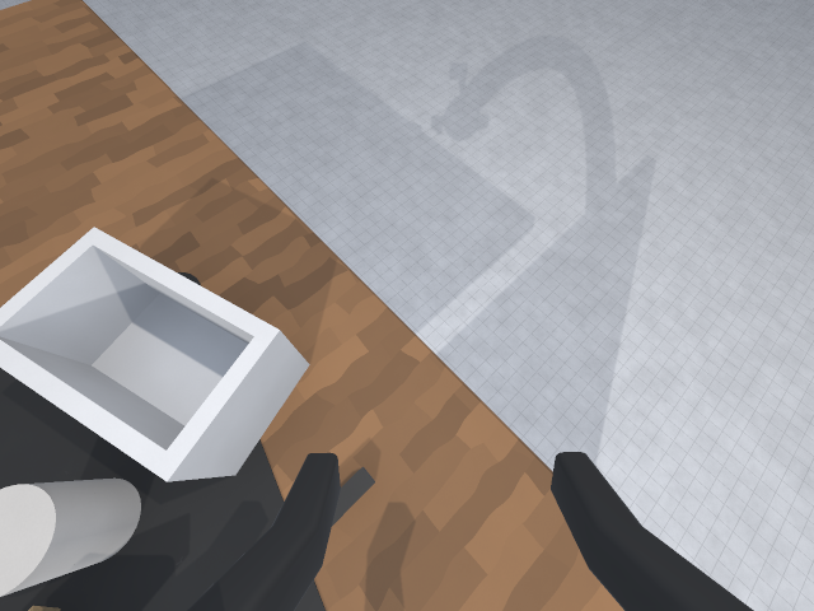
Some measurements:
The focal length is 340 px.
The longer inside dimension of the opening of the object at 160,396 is 99 millimeters.
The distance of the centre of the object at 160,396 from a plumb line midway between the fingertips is 145 millimeters.
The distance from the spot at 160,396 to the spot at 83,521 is 63 millimeters.
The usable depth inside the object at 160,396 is 54 millimeters.
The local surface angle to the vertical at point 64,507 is 0°.
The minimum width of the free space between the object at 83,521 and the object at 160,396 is 29 millimeters.
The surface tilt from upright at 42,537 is 90°.
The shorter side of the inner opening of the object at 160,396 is 53 millimeters.
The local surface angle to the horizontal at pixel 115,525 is 90°.
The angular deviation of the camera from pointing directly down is 24°.
